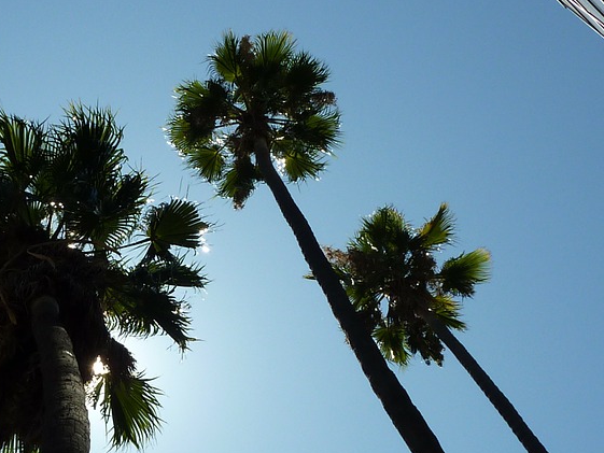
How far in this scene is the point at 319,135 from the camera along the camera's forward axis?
16.3 meters

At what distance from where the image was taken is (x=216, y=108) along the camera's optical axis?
16308 millimetres

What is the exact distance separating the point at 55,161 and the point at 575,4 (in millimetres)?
7356

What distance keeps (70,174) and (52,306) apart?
2.25 meters

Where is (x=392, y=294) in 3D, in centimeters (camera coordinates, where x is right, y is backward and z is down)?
(179, -1848, 141)

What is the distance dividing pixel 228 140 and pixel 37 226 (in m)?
6.80

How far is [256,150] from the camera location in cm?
1570

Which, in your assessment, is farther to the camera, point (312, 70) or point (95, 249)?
point (312, 70)

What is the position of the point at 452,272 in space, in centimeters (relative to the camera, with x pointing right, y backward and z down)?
(301, -1882, 99)

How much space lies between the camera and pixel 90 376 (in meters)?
10.4

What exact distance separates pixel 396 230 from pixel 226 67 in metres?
4.93

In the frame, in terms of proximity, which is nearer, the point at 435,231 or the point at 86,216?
the point at 86,216

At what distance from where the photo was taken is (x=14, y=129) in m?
10.8

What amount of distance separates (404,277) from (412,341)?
1409mm

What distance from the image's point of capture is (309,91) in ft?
53.5

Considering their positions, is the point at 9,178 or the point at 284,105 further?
the point at 284,105

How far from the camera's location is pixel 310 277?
17966 mm

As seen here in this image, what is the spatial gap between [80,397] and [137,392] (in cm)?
379

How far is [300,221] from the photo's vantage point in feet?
44.4

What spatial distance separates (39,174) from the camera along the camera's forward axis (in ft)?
35.0

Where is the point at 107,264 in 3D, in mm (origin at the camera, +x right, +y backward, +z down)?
(-2311, -10351, 436)
